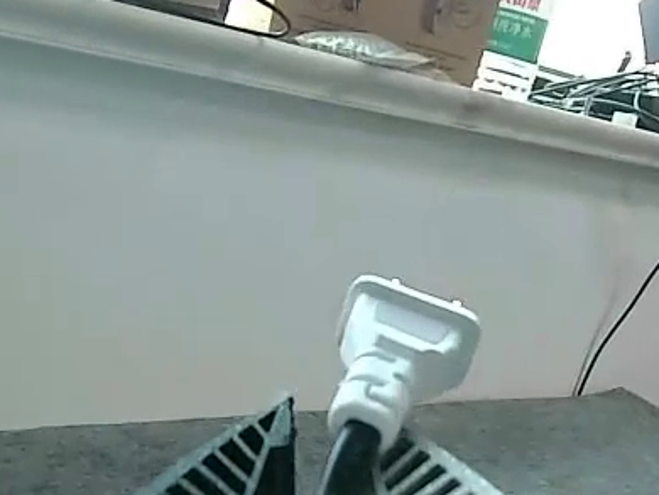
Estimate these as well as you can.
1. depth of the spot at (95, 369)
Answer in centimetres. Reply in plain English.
Seen from the camera, the spot at (95, 369) lies at a depth of 50.1 centimetres.
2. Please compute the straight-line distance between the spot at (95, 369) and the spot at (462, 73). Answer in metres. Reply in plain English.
The direct distance between the spot at (95, 369) and the spot at (462, 73) works out to 0.310 metres.
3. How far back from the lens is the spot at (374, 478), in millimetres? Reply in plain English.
In camera coordinates, the spot at (374, 478) has a depth of 104 millimetres.
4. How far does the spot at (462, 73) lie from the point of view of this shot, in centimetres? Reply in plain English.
In this image, the depth of the spot at (462, 73) is roughly 51.1 centimetres.
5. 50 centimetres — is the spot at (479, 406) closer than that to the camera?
No.
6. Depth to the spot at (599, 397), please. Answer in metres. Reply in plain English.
The camera is separated from the spot at (599, 397) by 0.789 metres.
